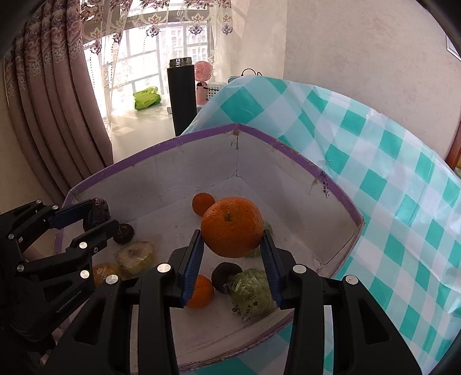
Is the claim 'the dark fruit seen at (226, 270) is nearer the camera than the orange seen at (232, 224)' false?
Yes
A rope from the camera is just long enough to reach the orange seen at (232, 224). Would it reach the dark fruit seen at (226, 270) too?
No
